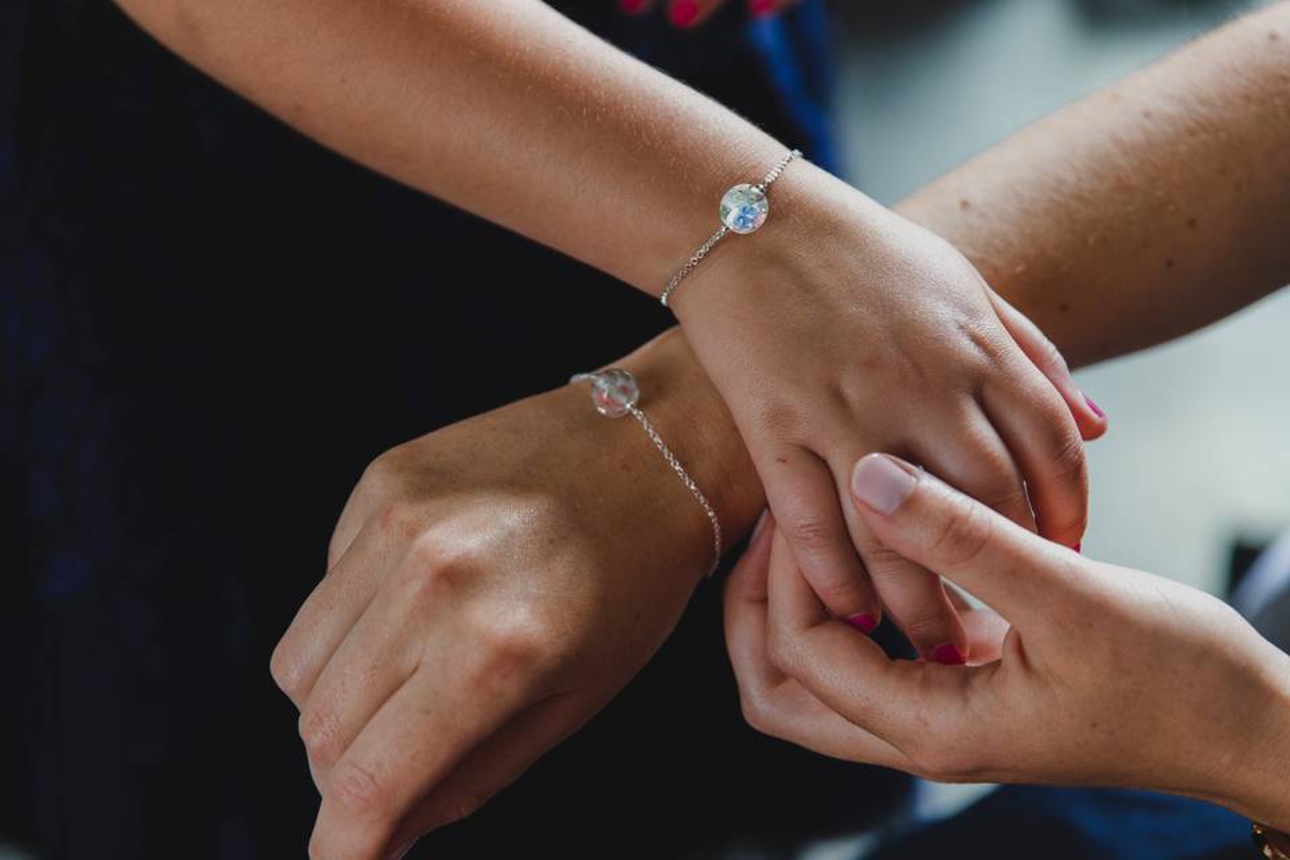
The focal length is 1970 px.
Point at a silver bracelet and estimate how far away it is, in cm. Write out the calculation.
Location: (625, 402)
Edges: (598, 372), (722, 547)
Span in the image = √((722 - 598)² + (547 - 372)²) = 214 px
Real span ≈ 5.6 cm
Depth = focal length · real span / span in the image = 1970 · 5.6 / 214 = 51.6 cm
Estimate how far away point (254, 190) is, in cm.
57.4
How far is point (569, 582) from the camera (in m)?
0.475
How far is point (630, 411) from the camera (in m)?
0.519
